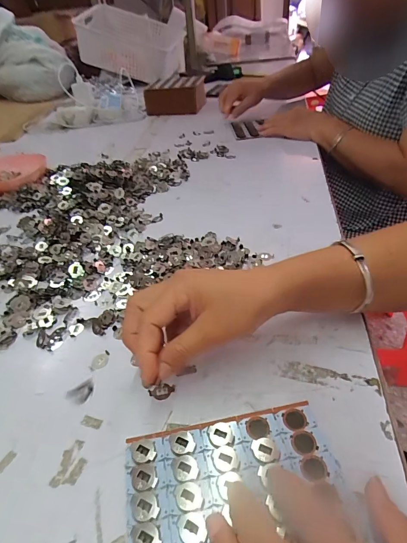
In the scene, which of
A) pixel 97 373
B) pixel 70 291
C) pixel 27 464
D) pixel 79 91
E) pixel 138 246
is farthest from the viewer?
pixel 79 91

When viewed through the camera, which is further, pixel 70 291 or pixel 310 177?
pixel 310 177

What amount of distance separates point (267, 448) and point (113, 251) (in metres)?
0.322

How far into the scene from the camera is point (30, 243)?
51.5 cm

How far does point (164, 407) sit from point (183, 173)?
0.468 m

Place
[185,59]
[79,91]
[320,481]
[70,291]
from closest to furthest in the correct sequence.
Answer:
[320,481] → [70,291] → [79,91] → [185,59]

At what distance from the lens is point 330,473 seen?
0.781 ft

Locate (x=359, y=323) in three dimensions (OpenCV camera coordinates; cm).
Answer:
(15.6, 5.2, 33.8)

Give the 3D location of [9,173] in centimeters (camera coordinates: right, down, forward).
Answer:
(-42.1, -21.3, 73.5)

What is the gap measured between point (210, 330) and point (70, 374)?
159 millimetres

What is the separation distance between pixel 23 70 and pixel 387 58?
3.866 ft

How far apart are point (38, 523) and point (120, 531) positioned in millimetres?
60

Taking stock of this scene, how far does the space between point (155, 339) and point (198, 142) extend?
61.4 cm

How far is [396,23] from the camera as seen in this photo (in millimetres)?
756

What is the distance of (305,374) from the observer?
0.996 ft

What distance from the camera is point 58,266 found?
17.97 inches

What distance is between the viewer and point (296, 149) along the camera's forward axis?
2.299 ft

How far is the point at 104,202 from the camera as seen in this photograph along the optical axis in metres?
0.544

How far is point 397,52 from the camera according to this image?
851 mm

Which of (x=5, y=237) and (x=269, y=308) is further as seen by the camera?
(x=5, y=237)

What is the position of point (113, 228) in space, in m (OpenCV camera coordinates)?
(-0.138, -0.066, 0.519)

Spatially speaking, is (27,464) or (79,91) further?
(79,91)

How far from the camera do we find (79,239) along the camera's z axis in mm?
496
